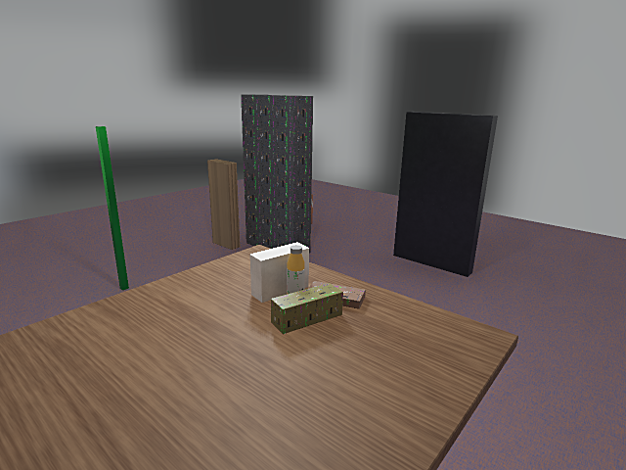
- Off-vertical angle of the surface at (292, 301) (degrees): 88
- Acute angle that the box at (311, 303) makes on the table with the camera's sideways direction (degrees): 32
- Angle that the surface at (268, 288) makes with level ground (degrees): 90
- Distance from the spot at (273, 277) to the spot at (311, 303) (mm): 157
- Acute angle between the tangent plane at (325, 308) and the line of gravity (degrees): 0
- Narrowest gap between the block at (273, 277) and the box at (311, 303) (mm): 96
